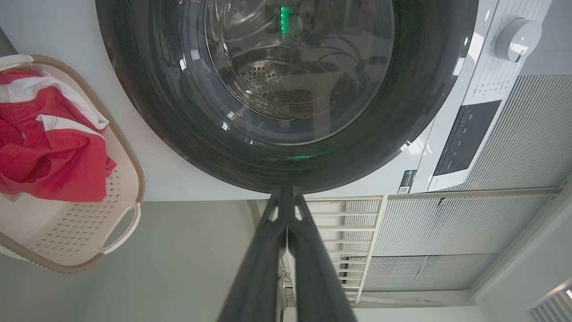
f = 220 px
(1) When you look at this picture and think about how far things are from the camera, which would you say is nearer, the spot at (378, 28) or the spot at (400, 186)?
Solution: the spot at (378, 28)
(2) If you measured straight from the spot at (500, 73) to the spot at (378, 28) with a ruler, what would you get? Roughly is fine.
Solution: 0.22 m
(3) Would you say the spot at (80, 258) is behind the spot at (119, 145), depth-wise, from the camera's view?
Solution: no
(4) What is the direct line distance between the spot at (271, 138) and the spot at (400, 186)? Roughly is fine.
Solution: 0.30 m
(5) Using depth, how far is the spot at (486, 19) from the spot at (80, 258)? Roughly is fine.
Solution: 0.74 m
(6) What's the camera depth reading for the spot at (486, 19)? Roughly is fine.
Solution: 0.29 m
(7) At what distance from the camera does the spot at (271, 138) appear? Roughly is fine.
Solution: 0.44 m
